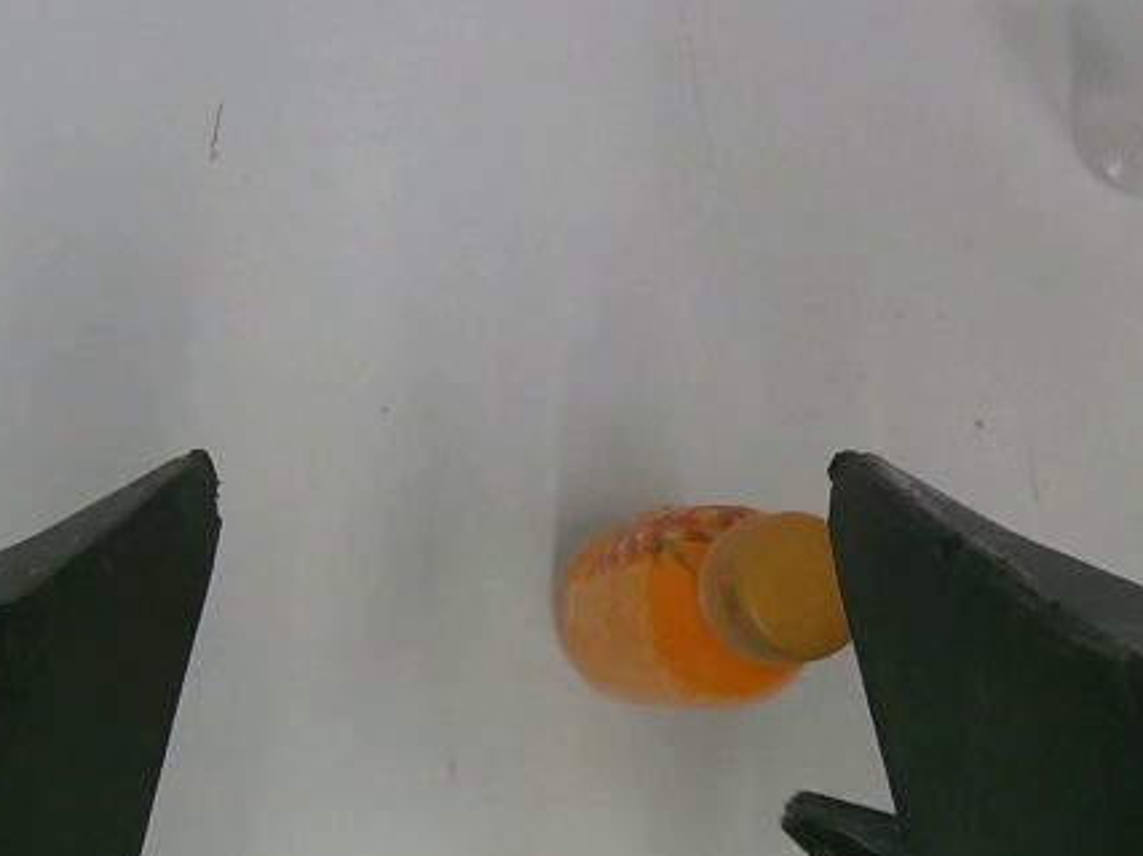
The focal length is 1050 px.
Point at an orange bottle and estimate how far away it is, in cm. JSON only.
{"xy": [705, 605], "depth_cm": 28.9}
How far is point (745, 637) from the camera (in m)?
0.282
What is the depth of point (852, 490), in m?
0.139
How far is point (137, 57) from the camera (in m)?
0.401
